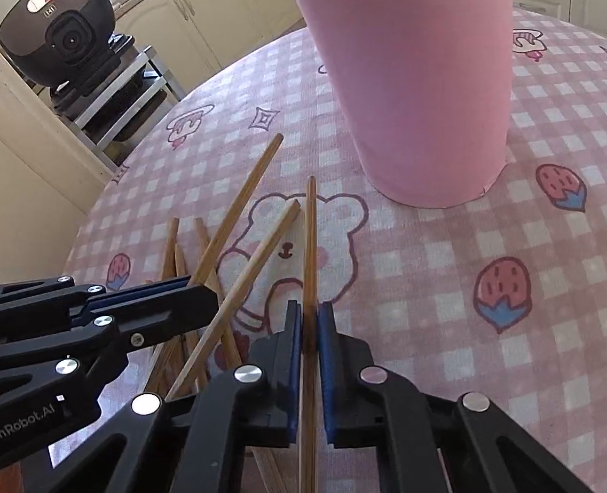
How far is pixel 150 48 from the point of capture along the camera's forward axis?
2.187 feet

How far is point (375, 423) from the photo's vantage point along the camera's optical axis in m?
0.068

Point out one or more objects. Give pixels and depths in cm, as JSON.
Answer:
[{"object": "cup", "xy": [414, 95], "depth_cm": 9.4}, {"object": "dark cooker", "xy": [58, 36], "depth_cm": 46.4}]

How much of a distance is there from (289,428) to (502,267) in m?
0.106

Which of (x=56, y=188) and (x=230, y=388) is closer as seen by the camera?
(x=230, y=388)

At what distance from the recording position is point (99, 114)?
669 mm

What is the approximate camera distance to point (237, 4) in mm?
1372

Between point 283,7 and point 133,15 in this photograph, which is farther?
point 283,7

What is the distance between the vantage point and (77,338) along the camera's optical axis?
8.2 centimetres

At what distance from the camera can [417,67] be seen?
84 mm

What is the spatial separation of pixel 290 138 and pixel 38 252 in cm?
32.2

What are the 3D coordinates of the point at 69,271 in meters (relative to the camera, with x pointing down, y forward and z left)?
(0.024, 0.230, 0.199)

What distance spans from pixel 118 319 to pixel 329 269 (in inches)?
3.63

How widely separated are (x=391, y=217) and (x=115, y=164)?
32.95 inches

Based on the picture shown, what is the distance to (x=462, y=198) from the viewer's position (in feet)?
0.450

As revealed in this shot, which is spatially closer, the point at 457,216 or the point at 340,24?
the point at 340,24

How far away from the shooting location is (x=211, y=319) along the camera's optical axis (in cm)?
13.2

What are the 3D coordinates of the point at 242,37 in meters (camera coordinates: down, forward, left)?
(-1.123, 1.503, 0.337)
